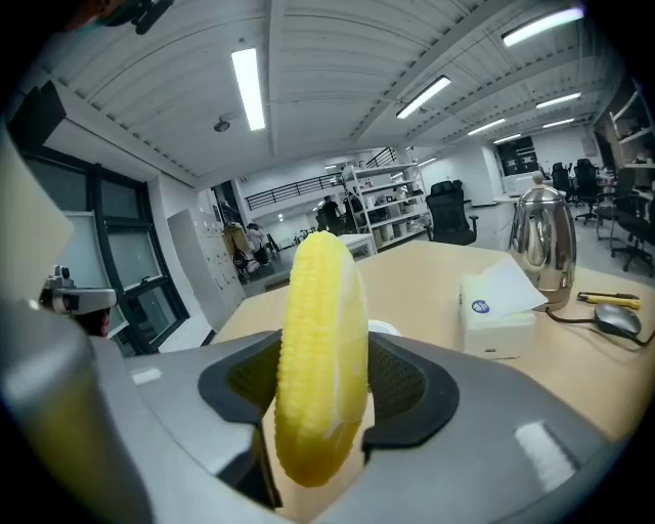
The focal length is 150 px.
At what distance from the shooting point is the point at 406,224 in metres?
3.414

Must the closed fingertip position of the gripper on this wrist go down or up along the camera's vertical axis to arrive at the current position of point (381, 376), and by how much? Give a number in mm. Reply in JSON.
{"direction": "down", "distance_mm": 24}

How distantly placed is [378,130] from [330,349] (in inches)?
176.41

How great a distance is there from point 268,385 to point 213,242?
2.766m

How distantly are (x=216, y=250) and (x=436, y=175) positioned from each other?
6.916 meters

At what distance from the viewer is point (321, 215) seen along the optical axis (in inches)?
179.35

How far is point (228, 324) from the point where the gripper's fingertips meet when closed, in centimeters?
59.0

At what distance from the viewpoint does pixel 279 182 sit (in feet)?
16.339

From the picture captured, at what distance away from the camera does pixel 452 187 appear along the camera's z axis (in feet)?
5.200

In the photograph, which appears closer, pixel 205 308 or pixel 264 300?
pixel 264 300

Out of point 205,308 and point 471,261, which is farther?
point 205,308

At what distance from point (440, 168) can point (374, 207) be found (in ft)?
12.849

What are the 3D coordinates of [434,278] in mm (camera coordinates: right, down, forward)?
(311, 70, 398)

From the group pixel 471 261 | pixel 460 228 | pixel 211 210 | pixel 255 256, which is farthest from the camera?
pixel 255 256

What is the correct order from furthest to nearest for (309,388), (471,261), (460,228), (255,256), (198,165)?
(255,256) → (198,165) → (460,228) → (471,261) → (309,388)

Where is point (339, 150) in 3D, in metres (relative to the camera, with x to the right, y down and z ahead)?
(0.262, -2.529, 3.318)

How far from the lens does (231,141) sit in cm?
199.6

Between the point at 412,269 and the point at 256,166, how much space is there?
11.685 ft

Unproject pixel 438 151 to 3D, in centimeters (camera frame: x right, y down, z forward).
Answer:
(386.4, -362.6, 412.1)

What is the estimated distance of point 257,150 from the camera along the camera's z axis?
2.592 metres

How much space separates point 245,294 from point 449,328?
3.202 meters

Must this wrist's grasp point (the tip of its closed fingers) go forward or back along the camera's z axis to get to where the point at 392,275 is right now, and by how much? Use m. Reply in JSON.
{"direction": "forward", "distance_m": 0.407}

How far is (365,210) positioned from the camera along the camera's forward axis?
3.024 m

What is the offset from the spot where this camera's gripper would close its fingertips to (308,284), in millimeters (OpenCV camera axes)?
(-5, -36, -15)

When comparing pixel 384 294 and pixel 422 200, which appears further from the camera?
pixel 422 200

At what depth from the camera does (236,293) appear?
2.402 m

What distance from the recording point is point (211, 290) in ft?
5.965
